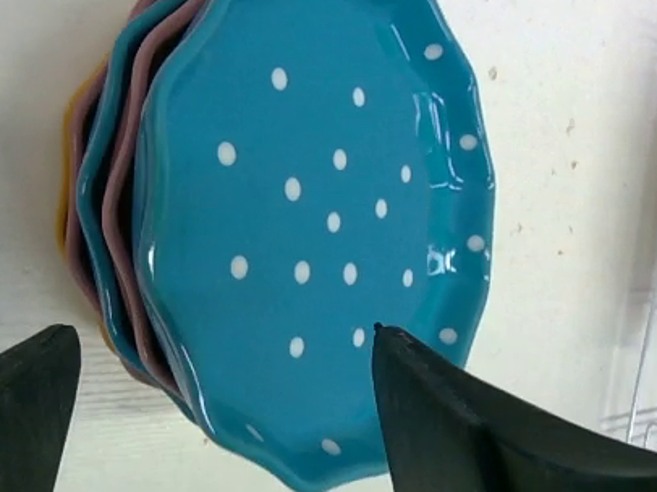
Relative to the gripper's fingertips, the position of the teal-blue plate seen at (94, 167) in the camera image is higher.
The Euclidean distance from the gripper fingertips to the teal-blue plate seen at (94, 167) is 3 inches.
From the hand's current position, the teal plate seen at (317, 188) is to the right.
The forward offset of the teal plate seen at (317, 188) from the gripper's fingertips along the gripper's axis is 3 inches.
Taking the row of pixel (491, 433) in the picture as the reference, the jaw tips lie above it.
